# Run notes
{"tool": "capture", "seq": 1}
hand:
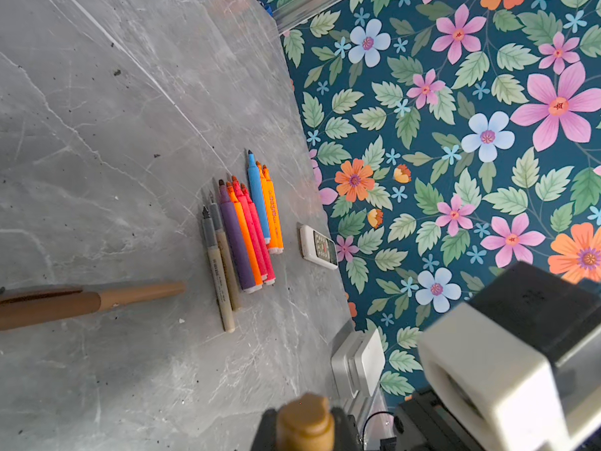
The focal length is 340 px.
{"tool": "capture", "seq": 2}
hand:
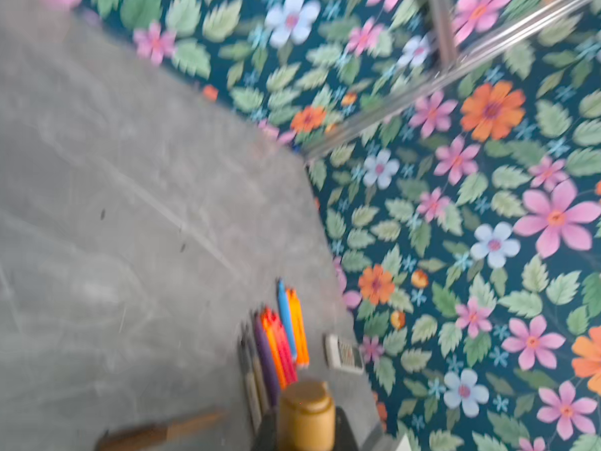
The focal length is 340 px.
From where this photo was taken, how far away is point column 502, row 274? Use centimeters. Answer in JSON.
{"value_cm": 68.9}
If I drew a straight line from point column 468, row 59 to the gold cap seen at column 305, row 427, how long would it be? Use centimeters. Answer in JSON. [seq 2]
{"value_cm": 85.1}
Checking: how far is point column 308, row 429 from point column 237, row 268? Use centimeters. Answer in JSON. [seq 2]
{"value_cm": 42.4}
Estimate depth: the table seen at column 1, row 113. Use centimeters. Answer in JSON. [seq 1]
{"value_cm": 21.1}
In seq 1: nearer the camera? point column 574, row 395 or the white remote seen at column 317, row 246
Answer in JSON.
{"value": "point column 574, row 395"}
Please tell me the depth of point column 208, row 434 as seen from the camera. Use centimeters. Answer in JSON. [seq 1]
{"value_cm": 28.7}
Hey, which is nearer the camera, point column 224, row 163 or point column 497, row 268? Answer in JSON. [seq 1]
{"value": "point column 224, row 163"}
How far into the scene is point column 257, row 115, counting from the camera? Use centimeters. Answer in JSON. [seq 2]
{"value_cm": 72.9}
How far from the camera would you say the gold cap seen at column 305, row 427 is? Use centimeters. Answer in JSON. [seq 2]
{"value_cm": 7.6}
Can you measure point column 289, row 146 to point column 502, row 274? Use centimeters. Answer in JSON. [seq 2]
{"value_cm": 56.7}
